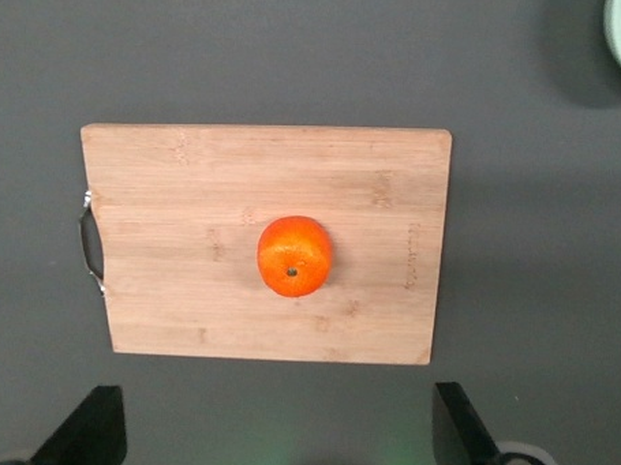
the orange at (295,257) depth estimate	44.5 cm
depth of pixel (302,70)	45.5 cm
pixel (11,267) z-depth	54.2 cm
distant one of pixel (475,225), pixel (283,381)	pixel (283,381)
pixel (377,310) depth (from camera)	52.3 cm
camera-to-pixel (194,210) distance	49.8 cm
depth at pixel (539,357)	54.4 cm
